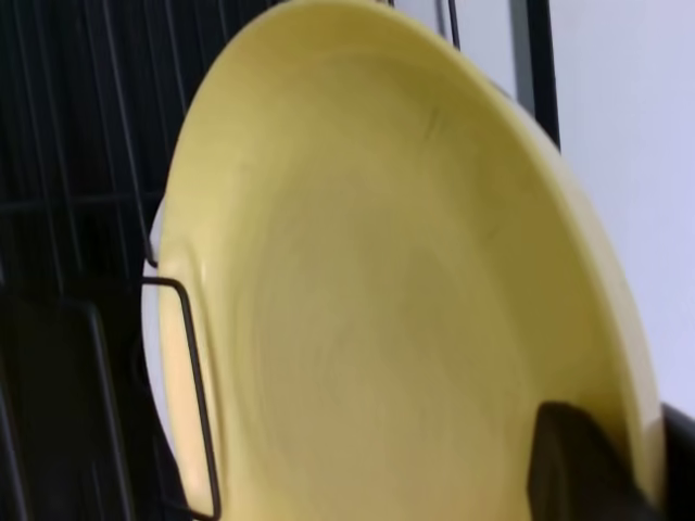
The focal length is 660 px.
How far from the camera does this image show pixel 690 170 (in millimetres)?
275
